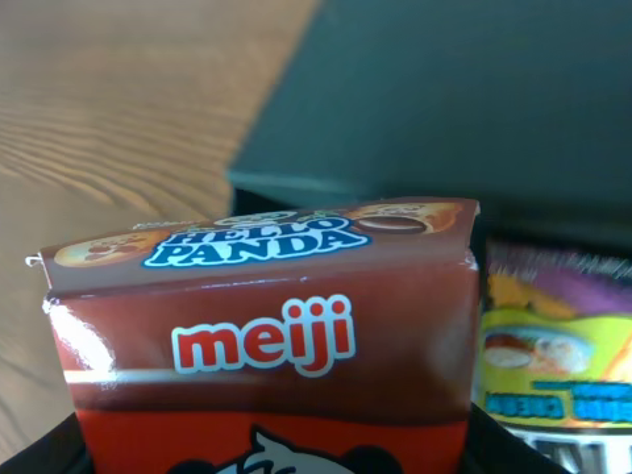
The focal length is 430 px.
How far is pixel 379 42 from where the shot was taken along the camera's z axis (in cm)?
21.5

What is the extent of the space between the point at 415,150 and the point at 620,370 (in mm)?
111

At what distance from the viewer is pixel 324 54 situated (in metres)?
0.23

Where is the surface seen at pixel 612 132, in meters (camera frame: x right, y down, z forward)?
(0.097, -0.034, 0.150)

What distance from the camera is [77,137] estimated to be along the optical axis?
0.39 metres

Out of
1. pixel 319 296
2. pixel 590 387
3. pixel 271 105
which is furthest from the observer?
pixel 271 105

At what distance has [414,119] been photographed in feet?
0.60

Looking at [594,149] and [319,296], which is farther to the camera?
[594,149]

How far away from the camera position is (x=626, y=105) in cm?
15.3

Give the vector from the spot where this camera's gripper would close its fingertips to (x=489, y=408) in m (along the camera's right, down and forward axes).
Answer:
(0.081, 0.037, 0.090)

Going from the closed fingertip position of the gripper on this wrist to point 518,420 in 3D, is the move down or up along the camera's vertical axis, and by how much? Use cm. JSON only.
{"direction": "down", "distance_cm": 3.9}

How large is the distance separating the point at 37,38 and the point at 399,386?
1.826 ft

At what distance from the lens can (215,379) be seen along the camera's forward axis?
0.06 m

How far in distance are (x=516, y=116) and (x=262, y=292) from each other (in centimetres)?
14.2

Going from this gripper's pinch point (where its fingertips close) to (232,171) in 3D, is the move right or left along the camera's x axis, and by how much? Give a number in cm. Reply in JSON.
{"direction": "left", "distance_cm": 3.1}

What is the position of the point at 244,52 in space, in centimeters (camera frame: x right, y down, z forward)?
(-5.3, -13.7, 31.1)

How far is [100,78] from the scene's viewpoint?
1.266 feet

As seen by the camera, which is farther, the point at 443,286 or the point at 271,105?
the point at 271,105

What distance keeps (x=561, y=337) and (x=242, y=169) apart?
0.498 ft

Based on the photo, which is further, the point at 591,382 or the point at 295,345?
the point at 591,382

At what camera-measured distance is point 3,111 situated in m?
0.46

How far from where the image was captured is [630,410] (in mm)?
168

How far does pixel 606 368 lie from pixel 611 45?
0.393 ft

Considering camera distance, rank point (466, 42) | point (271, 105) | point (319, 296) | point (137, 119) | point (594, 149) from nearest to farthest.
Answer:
point (319, 296)
point (594, 149)
point (466, 42)
point (271, 105)
point (137, 119)

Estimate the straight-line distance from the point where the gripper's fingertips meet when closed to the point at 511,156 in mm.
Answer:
119

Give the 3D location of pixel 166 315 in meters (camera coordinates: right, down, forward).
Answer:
(-0.022, 0.012, 0.061)

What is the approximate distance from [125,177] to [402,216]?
0.33 m
